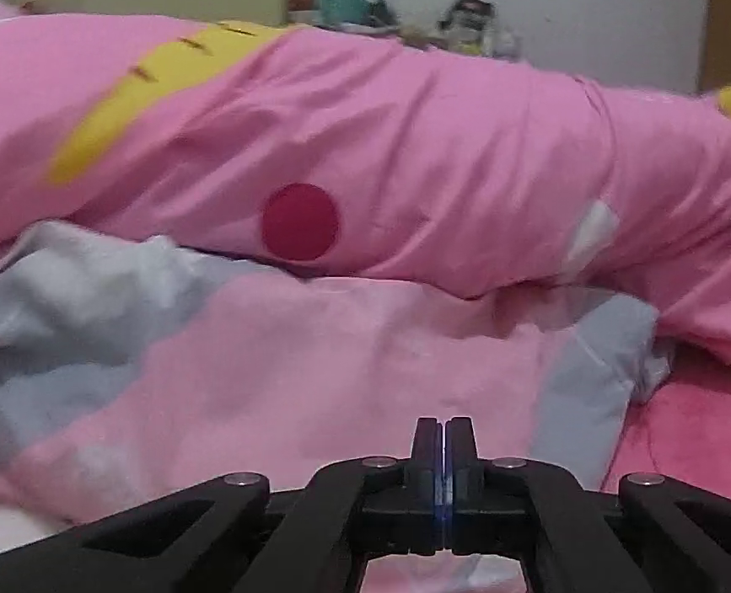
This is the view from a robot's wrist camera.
### Which is nearer to us in this shot, pixel (59, 447) or pixel (454, 187)?
Pixel (59, 447)

### What's the camera depth reading for pixel (110, 376) in cm?
31.4 centimeters

### What's the z-distance of pixel (298, 258) from the camera in cm?
35.5 centimeters

### Tell me how far into the scene pixel (327, 364) sits, measured from the camera. Measure in cm.
30.3 centimeters

### How far do you reckon pixel (454, 187) is from pixel (110, 376) in cm?
22.6 centimeters

